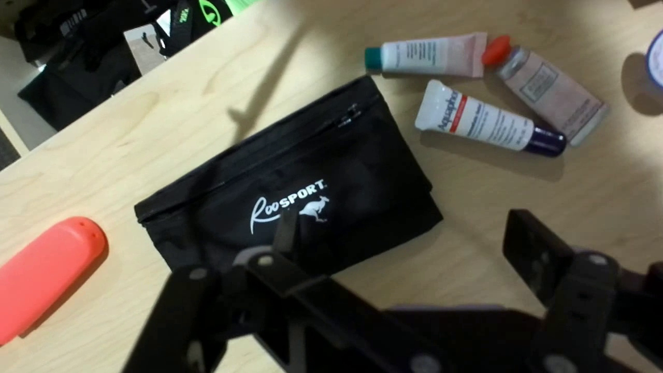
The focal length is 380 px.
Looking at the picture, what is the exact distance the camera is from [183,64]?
23.4cm

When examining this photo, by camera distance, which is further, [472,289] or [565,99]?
[472,289]

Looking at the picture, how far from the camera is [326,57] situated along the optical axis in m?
0.23

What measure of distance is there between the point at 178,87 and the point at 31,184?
0.424ft

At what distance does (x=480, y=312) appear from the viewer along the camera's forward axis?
0.10 meters

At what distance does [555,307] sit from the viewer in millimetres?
88

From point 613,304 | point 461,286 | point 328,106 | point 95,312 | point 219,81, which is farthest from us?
point 95,312

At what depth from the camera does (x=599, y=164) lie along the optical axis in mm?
230

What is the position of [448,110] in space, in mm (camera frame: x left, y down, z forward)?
(-65, -43, 215)

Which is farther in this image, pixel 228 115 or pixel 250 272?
pixel 228 115

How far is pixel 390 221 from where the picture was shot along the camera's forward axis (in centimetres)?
23.2

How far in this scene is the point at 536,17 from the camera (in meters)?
0.21

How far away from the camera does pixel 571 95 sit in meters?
0.21

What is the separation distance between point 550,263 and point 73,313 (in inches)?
12.70

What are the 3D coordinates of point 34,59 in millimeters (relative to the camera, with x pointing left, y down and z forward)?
(349, -149, 443)

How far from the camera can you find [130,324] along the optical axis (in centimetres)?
28.8

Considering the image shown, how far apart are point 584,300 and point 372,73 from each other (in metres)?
0.17

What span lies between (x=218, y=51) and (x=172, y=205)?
9.8cm

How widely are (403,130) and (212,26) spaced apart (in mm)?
279

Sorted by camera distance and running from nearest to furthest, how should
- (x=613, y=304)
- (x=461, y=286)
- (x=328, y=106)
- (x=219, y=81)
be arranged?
(x=613, y=304) → (x=328, y=106) → (x=219, y=81) → (x=461, y=286)

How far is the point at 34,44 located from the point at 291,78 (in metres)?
0.39

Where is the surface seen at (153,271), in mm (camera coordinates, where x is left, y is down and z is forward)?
(130, 60, 274)

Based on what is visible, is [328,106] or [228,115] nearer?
[328,106]
